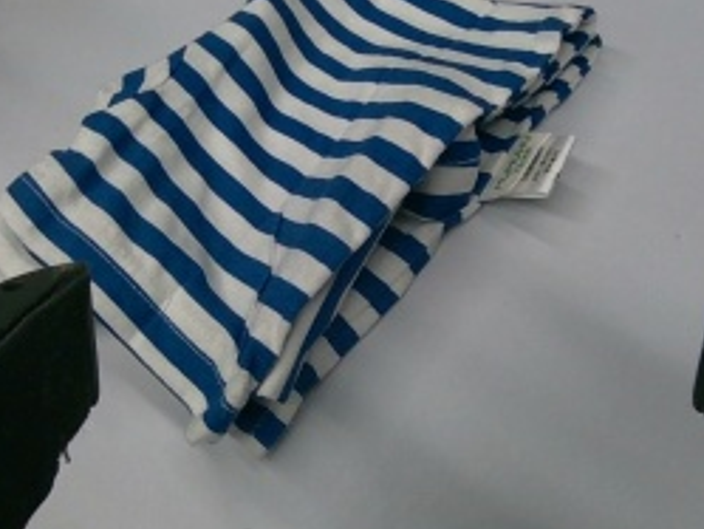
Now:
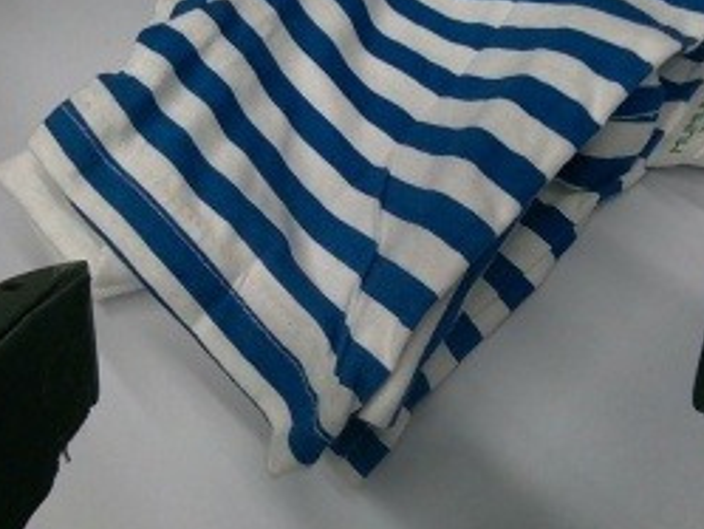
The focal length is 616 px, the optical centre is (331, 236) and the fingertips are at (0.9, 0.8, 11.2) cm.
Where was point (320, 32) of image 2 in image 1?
[229, 112]
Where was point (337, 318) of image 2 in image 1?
[241, 324]
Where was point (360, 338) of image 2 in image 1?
[254, 333]
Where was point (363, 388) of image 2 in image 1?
[257, 370]
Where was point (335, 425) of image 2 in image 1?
[238, 400]
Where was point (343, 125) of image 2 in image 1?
[248, 183]
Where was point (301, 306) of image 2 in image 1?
[213, 319]
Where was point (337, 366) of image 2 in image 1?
[239, 356]
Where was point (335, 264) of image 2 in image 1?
[240, 286]
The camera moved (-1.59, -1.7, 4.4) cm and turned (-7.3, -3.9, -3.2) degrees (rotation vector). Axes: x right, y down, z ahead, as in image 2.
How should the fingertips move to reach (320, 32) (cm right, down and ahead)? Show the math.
In image 1: (229, 112)
Lens distortion: small
With the camera's turn undone = (229, 112) rotated by (7.3, 3.9, 3.2) degrees = (278, 25)
Shift in x = 278 - 320 = -42 px
Pixels from centre = 278 - 331 = -53 px
Depth = (focal length * move right - pixels from centre * move ahead) / shift = (616 * (-1.59) - (-53) * 4.4) / (-42) = (-979.44 - (-233.2)) / (-42) = -746.24 / (-42) = 17.8 cm
Right of the camera = (x - centre x) * depth / focal length = (320 - 331) * 17.8 / 616 = -0.3 cm
Down from the camera = (y - centre y) * depth / focal length = (32 - 236) * 17.8 / 616 = -5.9 cm
Offset = (right, down, depth) - fingertips = (-0.3, -5.9, 17.8) - (0.9, 0.8, 11.2) = (-1.2, -6.7, 6.6) cm
Would closing now pinch that exact spot? no
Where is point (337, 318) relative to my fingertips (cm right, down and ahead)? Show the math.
In image 1: (241, 324)
Lens distortion: small
With the camera's turn undone = (241, 324) rotated by (7.3, 3.9, 3.2) degrees = (282, 241)
Shift in y = 241 - 318 = -77 px
Pixels from centre = 241 - 236 = 5 px
Depth = (focal length * move down - pixels from centre * move ahead) / shift = (616 * (-1.7) - 5 * 4.4) / (-77) = (-1047.2 - 22) / (-77) = -1069.2 / (-77) = 13.9 cm
Right of the camera = (x - centre x) * depth / focal length = (337 - 331) * 13.9 / 616 = 0.1 cm
Down from the camera = (y - centre y) * depth / focal length = (318 - 236) * 13.9 / 616 = 1.9 cm
Offset = (right, down, depth) - fingertips = (0.1, 1.9, 13.9) - (0.9, 0.8, 11.2) = (-0.8, 1.1, 2.7) cm
Would closing now pinch that exact spot? no
